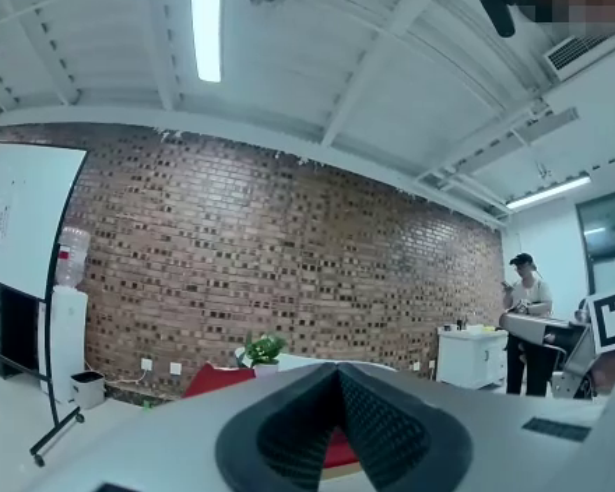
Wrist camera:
How far is point 487,171 from me, looking through this camera? Measure in feet. Answer in JSON. Answer: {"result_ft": 8.3}
Which has more distance from the camera: point 271,225 or point 529,206? Answer in JSON. Answer: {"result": "point 529,206"}
Identify the one closer to the camera: point 343,277 or point 433,158. Answer in JSON. Answer: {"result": "point 343,277"}
Point 250,260 is how far from the camera? Measure in feet. Answer in JSON. Answer: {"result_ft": 6.4}
the depth at point 450,232? Measure in feet. Answer in JSON. Answer: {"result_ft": 9.2}
